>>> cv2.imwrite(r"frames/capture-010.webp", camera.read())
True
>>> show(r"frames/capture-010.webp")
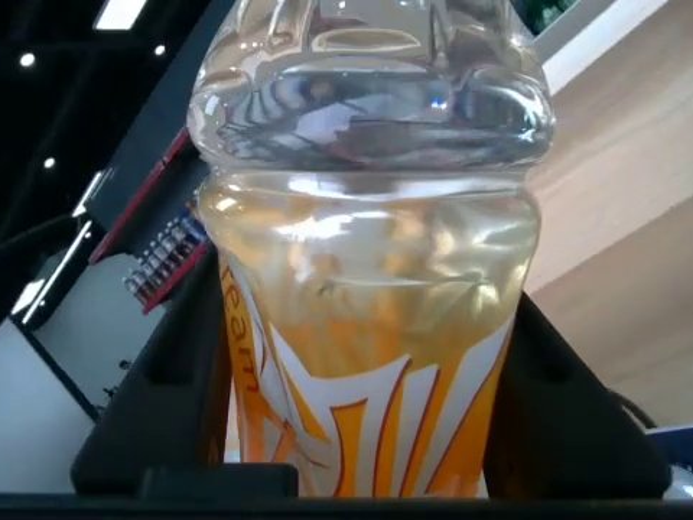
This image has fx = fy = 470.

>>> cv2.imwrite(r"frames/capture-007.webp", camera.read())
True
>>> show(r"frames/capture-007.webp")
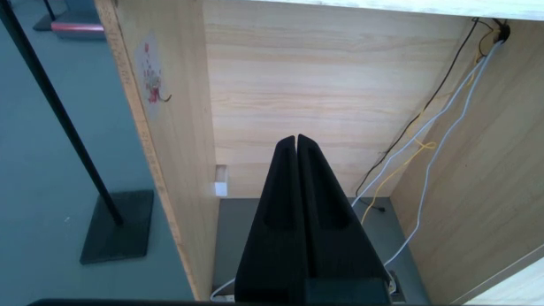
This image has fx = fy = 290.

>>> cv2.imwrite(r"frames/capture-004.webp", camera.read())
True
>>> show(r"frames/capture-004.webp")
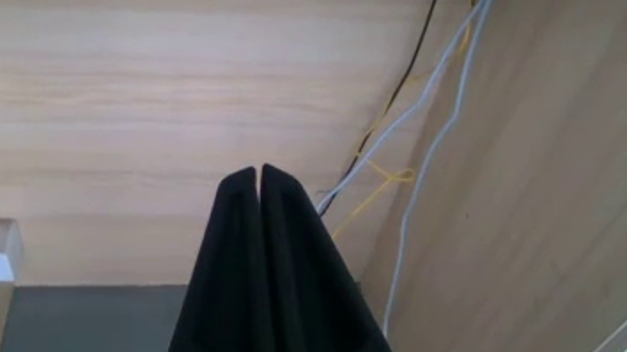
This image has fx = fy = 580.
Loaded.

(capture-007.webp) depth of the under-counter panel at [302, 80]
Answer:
83 cm, roughly.
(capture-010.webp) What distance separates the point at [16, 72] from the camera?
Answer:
That's 245 cm.
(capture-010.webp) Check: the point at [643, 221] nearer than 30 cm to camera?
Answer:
No
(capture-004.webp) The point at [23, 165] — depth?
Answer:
About 90 cm from the camera.
